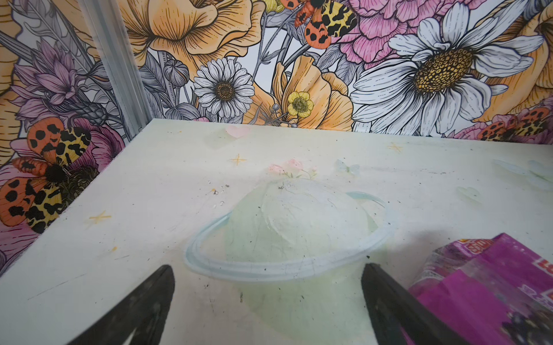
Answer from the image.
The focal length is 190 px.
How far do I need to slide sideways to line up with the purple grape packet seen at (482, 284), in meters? 0.167 right
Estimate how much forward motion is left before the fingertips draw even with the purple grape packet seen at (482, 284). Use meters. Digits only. 0.033
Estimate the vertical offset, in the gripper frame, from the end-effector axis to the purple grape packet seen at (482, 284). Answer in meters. 0.057 down
